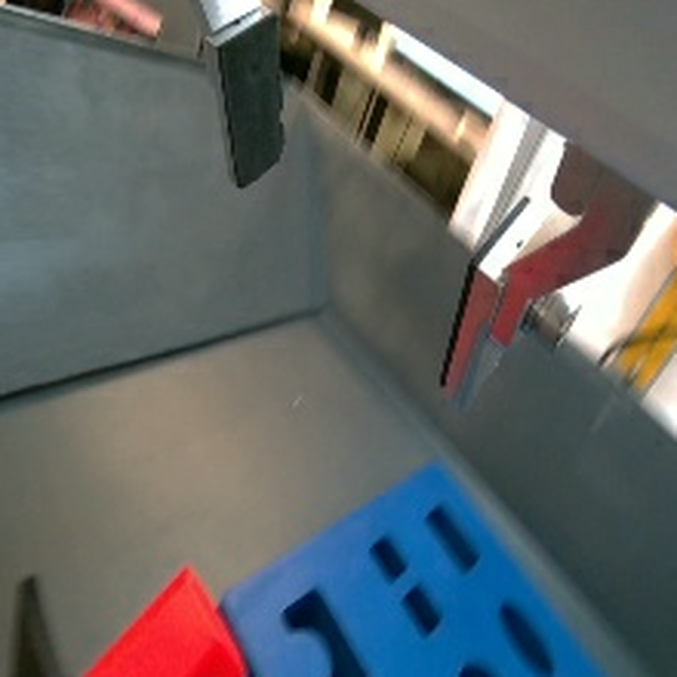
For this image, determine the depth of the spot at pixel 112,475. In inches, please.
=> 13in.
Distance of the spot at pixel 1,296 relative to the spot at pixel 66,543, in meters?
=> 0.14m.
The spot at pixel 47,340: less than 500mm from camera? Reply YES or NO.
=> YES.
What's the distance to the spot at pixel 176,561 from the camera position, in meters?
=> 0.31m.
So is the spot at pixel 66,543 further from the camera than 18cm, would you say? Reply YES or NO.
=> YES.
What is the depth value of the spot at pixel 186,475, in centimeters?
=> 36cm.
